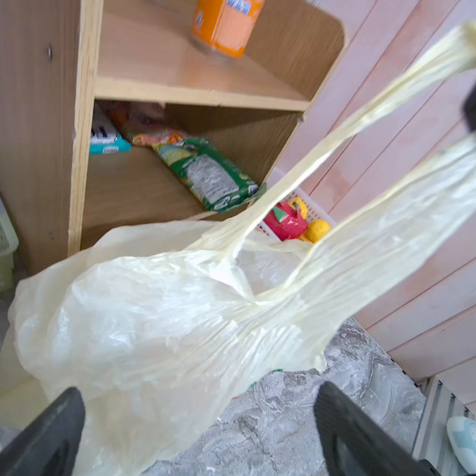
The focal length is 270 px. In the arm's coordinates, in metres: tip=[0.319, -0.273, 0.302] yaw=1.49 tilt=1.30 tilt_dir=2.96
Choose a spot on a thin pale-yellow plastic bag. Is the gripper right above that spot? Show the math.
Thin pale-yellow plastic bag: pixel (157, 321)
Going straight down, the gripper lands: below the picture
Offset right in the picture ~ -0.011 m
Offset up in the picture ~ 0.047 m
Picture right, in the arm's axes = (cos(yaw), sin(yaw)) = (cos(1.49), sin(1.49)) = (0.081, 0.997)
Picture up, in the arm's axes = (-sin(yaw), cos(yaw)) = (-0.997, 0.081)
Move = offset right * picture right + offset up * picture up = -0.011 * (0.081, 0.997) + 0.047 * (-0.997, 0.081) = (-0.048, -0.007) m
Goal = tip + move = (0.319, -0.273) + (-0.048, -0.007) = (0.271, -0.280) m
Distance to move = sqrt((-0.048)**2 + (-0.007)**2) = 0.049 m
Lined up (within 0.02 m)? 0.049 >= 0.02, so no
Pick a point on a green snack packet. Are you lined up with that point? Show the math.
Green snack packet: pixel (221, 185)
Going straight down, the gripper lands: below the picture
Offset right in the picture ~ 0.063 m
Offset up in the picture ~ 0.285 m
Picture right, in the arm's axes = (cos(yaw), sin(yaw)) = (cos(1.49), sin(1.49)) = (0.081, 0.997)
Picture up, in the arm's axes = (-sin(yaw), cos(yaw)) = (-0.997, 0.081)
Move = offset right * picture right + offset up * picture up = 0.063 * (0.081, 0.997) + 0.285 * (-0.997, 0.081) = (-0.279, 0.086) m
Goal = tip + move = (0.319, -0.273) + (-0.279, 0.086) = (0.040, -0.187) m
Distance to move = sqrt((-0.279)**2 + 0.086**2) = 0.292 m
Lined up (within 0.02 m)? 0.292 >= 0.02, so no
